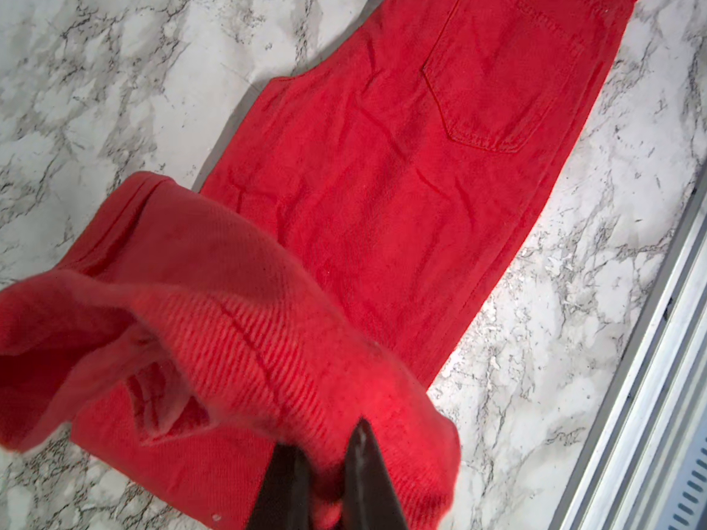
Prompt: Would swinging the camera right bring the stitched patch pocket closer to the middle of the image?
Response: yes

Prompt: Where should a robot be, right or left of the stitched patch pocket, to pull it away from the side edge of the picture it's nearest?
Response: left

